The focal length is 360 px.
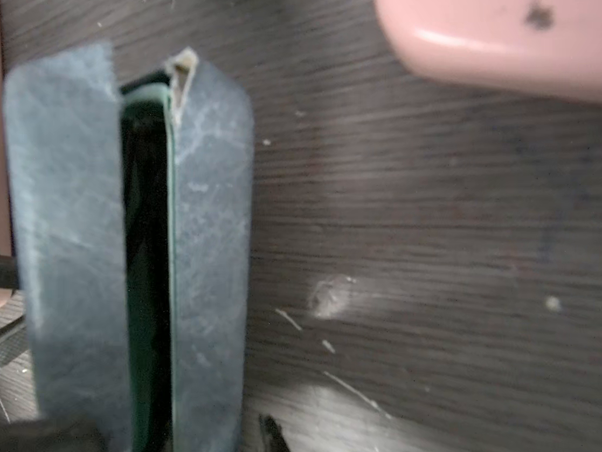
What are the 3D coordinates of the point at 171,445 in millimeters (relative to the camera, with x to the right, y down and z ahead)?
(-30, 46, 78)

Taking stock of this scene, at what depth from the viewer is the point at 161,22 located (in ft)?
0.353

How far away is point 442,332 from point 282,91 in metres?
0.070

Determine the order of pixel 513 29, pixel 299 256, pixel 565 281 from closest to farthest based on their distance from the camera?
pixel 513 29 < pixel 565 281 < pixel 299 256

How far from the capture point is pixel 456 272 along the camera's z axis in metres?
0.094

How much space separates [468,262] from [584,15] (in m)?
0.050

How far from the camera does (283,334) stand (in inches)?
4.53

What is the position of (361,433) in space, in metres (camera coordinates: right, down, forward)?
(0.016, 0.056, 0.112)

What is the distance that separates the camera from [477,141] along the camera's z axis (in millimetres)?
87

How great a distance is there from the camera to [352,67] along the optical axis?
9.2 centimetres

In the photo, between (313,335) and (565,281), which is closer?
(565,281)

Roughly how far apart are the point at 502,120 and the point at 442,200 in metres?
0.019

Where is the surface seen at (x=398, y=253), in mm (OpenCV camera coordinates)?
(23, 6, 97)

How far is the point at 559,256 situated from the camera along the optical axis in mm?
86

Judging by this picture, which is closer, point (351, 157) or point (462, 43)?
point (462, 43)

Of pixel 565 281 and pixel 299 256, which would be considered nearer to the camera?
pixel 565 281

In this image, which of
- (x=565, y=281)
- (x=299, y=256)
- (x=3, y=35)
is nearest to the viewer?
(x=565, y=281)

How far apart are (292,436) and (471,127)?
0.100m

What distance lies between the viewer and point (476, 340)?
0.312ft

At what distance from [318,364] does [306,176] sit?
53 millimetres

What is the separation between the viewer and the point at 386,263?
3.90 inches

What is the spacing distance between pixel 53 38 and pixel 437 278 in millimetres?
154

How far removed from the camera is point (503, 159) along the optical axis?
0.282 ft
